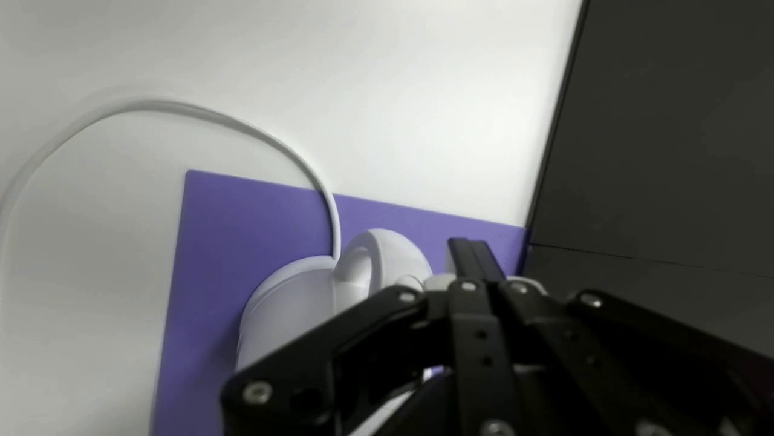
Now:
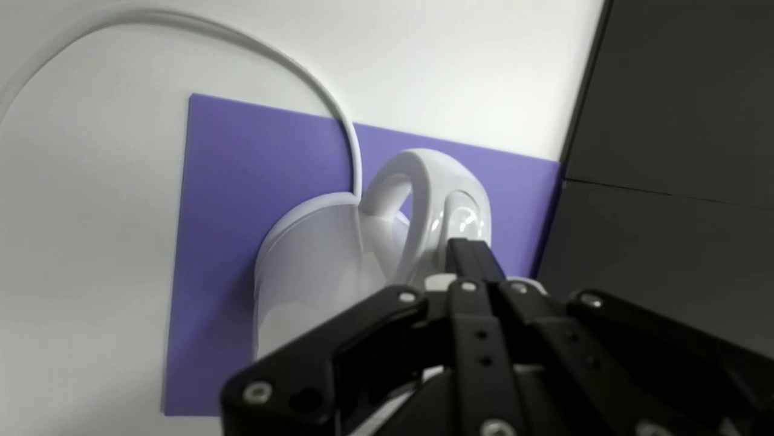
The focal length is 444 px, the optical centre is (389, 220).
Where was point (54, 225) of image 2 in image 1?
[58, 285]
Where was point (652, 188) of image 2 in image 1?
[613, 252]
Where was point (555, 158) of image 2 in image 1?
[521, 225]
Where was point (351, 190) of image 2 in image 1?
[330, 253]
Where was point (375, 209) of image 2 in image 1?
[347, 276]
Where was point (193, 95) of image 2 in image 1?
[190, 171]
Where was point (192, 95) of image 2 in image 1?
[189, 171]
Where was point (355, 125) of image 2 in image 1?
[335, 195]
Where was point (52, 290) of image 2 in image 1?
[53, 344]
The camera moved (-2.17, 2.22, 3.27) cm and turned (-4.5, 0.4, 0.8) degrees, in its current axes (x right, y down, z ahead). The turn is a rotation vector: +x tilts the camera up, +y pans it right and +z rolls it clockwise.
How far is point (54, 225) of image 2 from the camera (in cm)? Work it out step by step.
Match in image 1: (58, 285)
Lens distortion: small
With the camera's turn undone = (58, 285) rotated by (4.5, -0.4, -0.8) degrees = (57, 255)
Disparity in y = 255 - 225 = 30 px
Pixels from centre = 255 - 220 = 35 px
Depth = (focal length * move down - pixels from centre * move ahead) / disparity = (444 * 2.22 - 35 * 3.27) / 30 = (985.68 - 114.45) / 30 = 871.23 / 30 = 29.0 cm
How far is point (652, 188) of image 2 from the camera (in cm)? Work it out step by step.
Match in image 1: (613, 252)
Lens distortion: small
With the camera's turn undone = (613, 252) rotated by (4.5, -0.4, -0.8) degrees = (609, 214)
Disparity in x = 609 - 652 = -43 px
Pixels from centre = 609 - 389 = 220 px
Depth = (focal length * move right - pixels from centre * move ahead) / disparity = (444 * (-2.17) - 220 * 3.27) / (-43) = (-963.48 - 719.4) / (-43) = -1682.88 / (-43) = 39.1 cm
